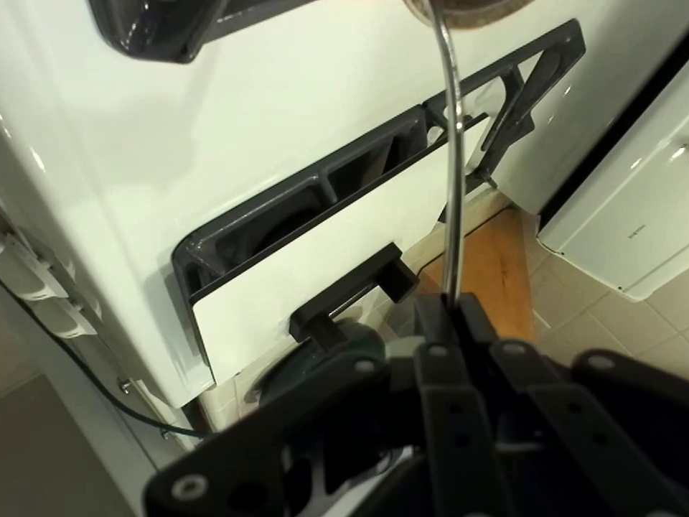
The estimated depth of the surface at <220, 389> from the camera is 67.7 centimeters.
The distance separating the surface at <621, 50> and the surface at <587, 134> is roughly 11.3 centimeters.
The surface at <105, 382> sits 86.3 centimeters from the camera.
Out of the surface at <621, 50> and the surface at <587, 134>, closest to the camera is the surface at <621, 50>.
